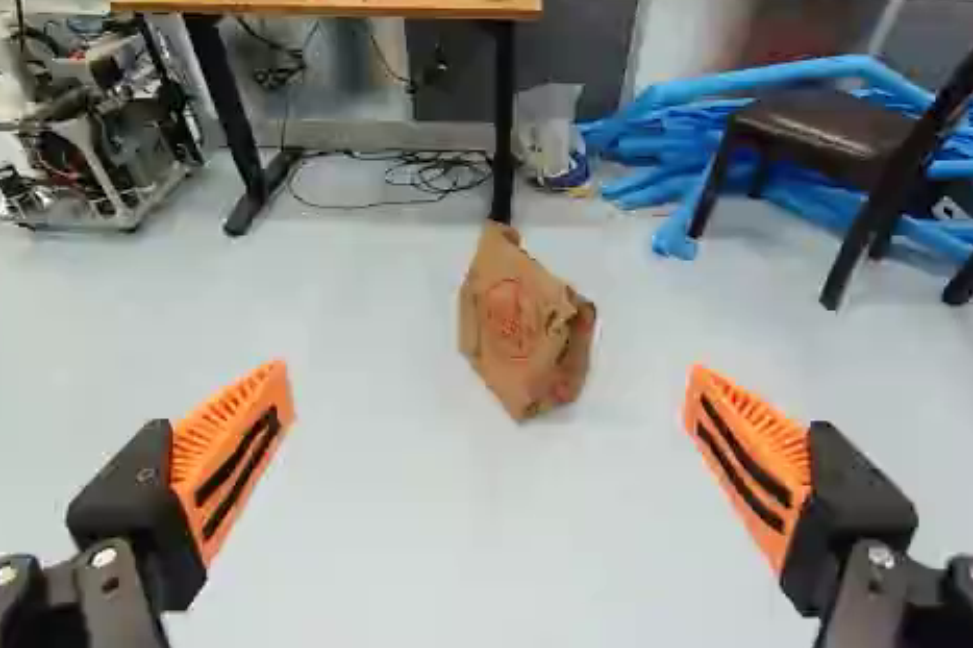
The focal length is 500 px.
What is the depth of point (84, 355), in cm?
127.4
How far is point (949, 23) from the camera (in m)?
1.691
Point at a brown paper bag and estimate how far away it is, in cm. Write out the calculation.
Location: (526, 326)
Endpoints: (465, 278), (581, 386)
Apparent span = √((581 − 465)² + (386 − 278)²) = 158 px
Real span ≈ 36.6 cm
Depth = focal length × real span / apparent span = 500 × 36.6 / 158 = 115.8 cm
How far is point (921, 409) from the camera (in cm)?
116.4
